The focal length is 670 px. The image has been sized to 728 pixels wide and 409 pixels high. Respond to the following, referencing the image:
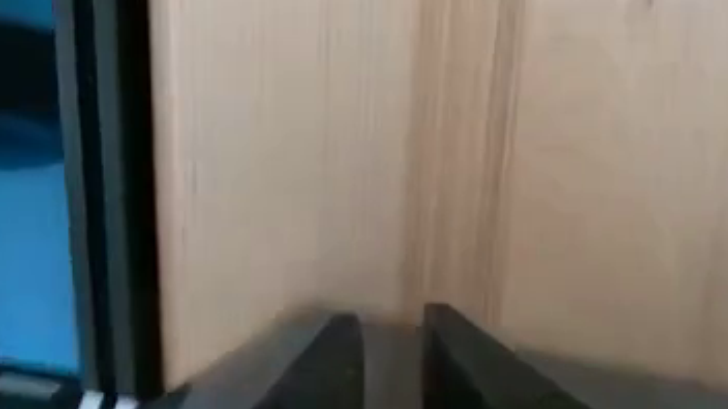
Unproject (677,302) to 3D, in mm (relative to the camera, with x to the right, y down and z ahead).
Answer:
(69, 22, 153)

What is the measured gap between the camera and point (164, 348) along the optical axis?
188 millimetres

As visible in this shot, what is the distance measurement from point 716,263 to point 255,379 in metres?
0.11

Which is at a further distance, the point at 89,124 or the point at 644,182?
the point at 89,124

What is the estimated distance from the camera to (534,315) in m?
0.16

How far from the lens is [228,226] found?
0.17m

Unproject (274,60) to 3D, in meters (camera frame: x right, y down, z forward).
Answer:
(-0.022, -0.034, 0.162)

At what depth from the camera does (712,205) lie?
5.81 inches

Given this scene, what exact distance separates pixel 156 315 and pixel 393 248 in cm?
7.4

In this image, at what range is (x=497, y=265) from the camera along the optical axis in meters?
0.16

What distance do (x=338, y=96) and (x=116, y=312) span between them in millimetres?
88

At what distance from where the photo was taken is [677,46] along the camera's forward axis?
0.466 feet

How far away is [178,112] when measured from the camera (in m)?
0.17

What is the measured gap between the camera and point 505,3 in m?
0.15

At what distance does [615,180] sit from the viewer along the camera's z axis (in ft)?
0.49

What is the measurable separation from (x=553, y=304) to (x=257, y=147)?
8.0 centimetres

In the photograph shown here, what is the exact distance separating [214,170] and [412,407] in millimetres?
79

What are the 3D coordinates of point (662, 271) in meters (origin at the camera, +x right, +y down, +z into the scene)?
(0.065, 0.015, 0.152)

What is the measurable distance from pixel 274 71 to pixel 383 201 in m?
0.04
